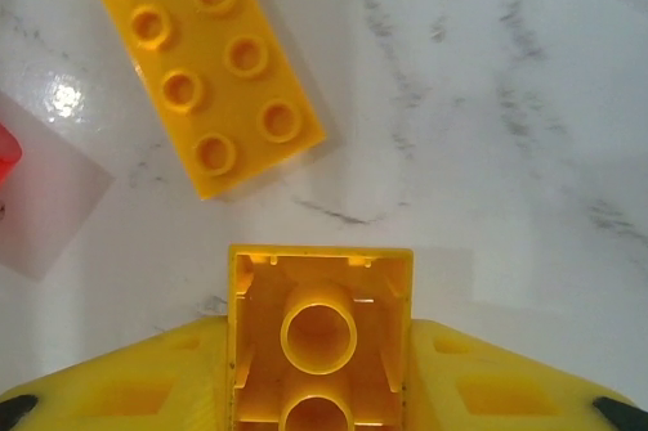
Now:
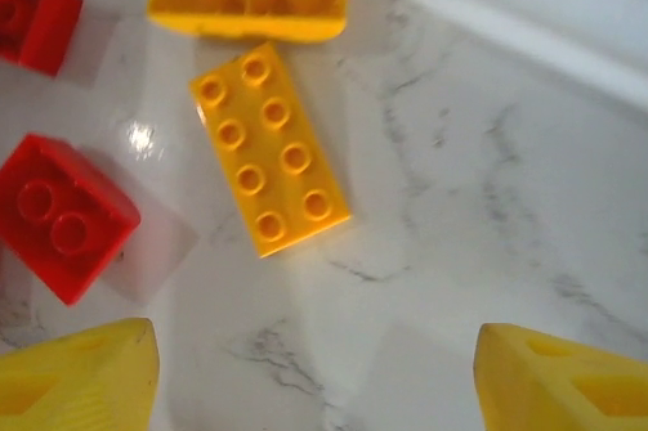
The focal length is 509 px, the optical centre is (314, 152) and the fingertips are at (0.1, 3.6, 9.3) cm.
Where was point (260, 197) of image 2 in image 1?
[198, 114]
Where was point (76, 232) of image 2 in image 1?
out of view
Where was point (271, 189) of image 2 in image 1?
[213, 101]
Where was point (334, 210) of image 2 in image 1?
[303, 127]
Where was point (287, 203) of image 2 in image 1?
[237, 121]
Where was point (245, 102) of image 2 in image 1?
out of view
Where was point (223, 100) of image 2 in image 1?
out of view
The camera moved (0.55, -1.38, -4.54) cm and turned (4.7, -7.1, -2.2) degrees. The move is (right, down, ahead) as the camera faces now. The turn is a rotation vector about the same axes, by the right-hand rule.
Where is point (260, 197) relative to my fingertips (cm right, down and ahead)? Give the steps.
Match in image 1: (198, 114)
Lens distortion: small
Without the rotation = (198, 114) rotated by (-4.7, 7.1, 2.2) degrees = (264, 153)
Parallax in y = 153 - 197 = -44 px
Pixels from centre = 153 - 152 = 1 px
Depth = (focal length · move down - pixels from centre · move ahead) / parallax = (509 · (-1.38) - 1 · (-4.54)) / (-44) = (-702.42 - (-4.54)) / (-44) = -697.88 / (-44) = 15.9 cm
Right of the camera = (x - centre x) · depth / focal length = (260 - 314) · 15.9 / 509 = -1.7 cm
Down from the camera = (y - centre y) · depth / focal length = (197 - 152) · 15.9 / 509 = 1.4 cm
From the fingertips = (right, down, depth) - fingertips = (-1.7, 1.4, 15.9) - (0.1, 3.6, 9.3) = (-1.8, -2.2, 6.6) cm
Would closing now pinch that exact spot? no
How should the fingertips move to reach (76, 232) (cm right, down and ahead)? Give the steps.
Match in image 1: out of view, so can't triangulate
Depth ≈ 15.7 cm
Right of the camera = (x - centre x) · depth / focal length = (76 - 314) · 15.7 / 509 = -7.3 cm
Down from the camera = (y - centre y) · depth / focal length = (232 - 152) · 15.7 / 509 = 2.5 cm
From the fingertips = (right, down, depth) - fingertips = (-7.3, 2.5, 15.7) - (0.1, 3.6, 9.3) = (-7.4, -1.1, 6.4) cm
Would closing now pinch that exact spot? no
